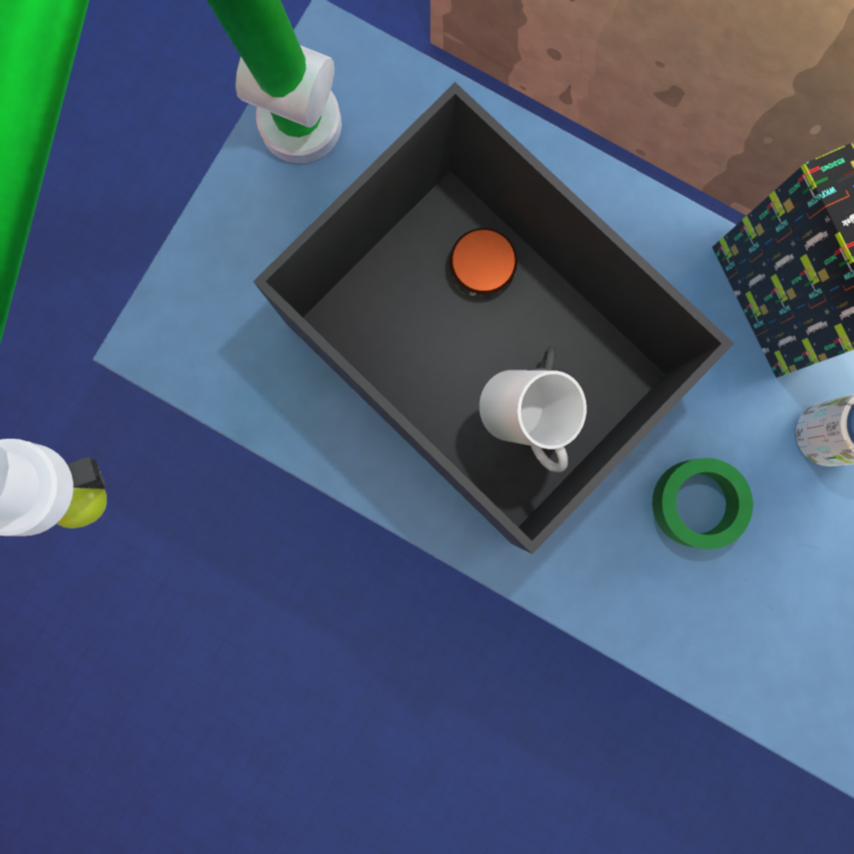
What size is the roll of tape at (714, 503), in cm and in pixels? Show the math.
Physical size ~ 11.7 cm
Endpoints: (652, 503), (752, 503)
Size in the image = 752 - 652 = 100 px
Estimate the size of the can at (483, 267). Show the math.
Physical size ~ 8.9 cm
Endpoints: (483, 228), (483, 299)
Size in the image = 299 - 228 = 71 px
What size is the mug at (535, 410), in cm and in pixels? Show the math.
Physical size ~ 11.5 cm
Endpoints: (485, 385), (578, 432)
Size in the image = sqrt((578 - 485)**2 + (432 - 385)**2) = 104 px
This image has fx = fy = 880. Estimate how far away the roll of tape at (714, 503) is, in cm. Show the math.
Depth = focal length * physical size / size in the image = 880 * 11.7 / 100 = 103.0 cm
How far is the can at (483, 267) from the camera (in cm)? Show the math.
Depth = focal length * physical size / size in the image = 880 * 8.9 / 71 = 110.3 cm
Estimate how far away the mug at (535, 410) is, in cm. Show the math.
Depth = focal length * physical size / size in the image = 880 * 11.5 / 104 = 97.3 cm
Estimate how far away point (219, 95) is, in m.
1.845
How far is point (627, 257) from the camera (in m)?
0.919
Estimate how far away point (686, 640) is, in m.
1.096
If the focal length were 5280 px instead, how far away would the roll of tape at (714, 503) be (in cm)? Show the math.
Depth = focal length * physical size / size in the image = 5280 * 11.7 / 100 = 617.8 cm
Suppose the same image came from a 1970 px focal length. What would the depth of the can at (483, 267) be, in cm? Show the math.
Depth = focal length * physical size / size in the image = 1970 * 8.9 / 71 = 246.9 cm
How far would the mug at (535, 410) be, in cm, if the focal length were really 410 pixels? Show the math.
Depth = focal length * physical size / size in the image = 410 * 11.5 / 104 = 45.3 cm
